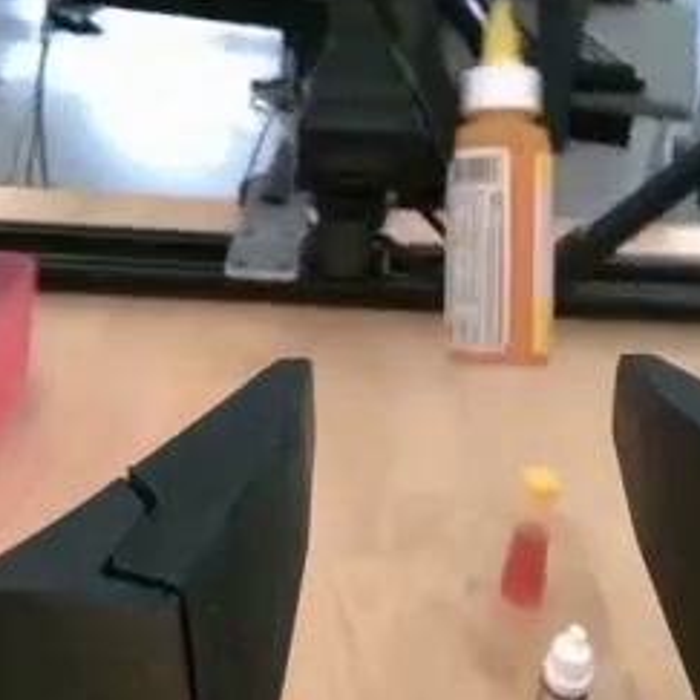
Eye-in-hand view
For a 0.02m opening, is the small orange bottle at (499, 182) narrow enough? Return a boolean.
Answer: false
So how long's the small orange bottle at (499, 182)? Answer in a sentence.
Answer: Tip to tip, the small orange bottle at (499, 182) measures about 0.117m.
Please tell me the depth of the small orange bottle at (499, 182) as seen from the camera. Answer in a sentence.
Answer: Relative to the camera, the small orange bottle at (499, 182) sits at a depth of 0.290m.
